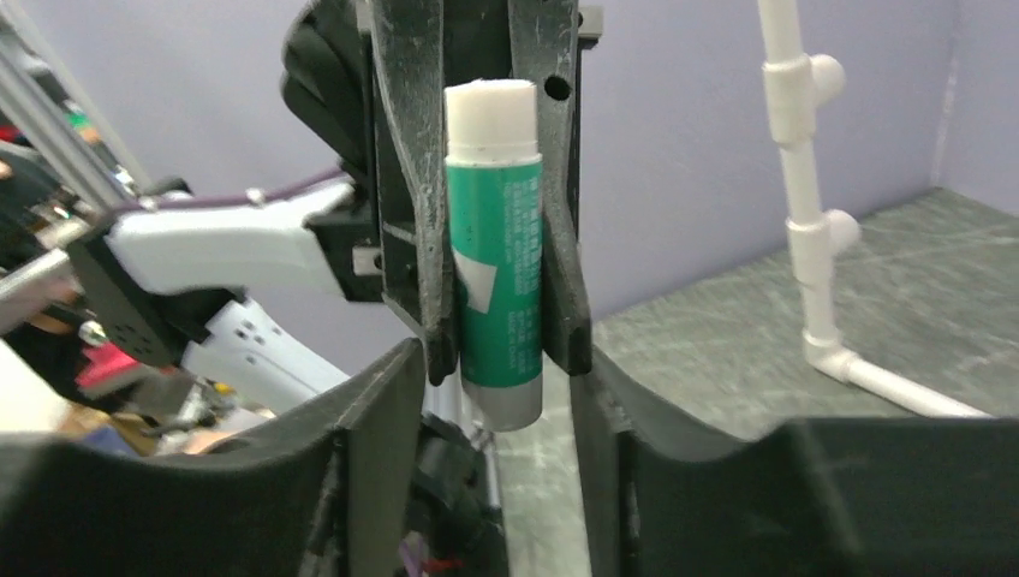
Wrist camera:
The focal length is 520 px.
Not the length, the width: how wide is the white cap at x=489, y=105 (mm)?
18 millimetres
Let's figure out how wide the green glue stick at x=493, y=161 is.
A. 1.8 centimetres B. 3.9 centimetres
A. 1.8 centimetres
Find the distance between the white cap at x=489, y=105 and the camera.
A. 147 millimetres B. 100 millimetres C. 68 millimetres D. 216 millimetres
B. 100 millimetres
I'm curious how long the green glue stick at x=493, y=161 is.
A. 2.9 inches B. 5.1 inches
A. 2.9 inches
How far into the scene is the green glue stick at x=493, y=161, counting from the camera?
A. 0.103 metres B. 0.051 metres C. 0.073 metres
A. 0.103 metres
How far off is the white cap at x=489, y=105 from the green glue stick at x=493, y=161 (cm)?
1.1 centimetres
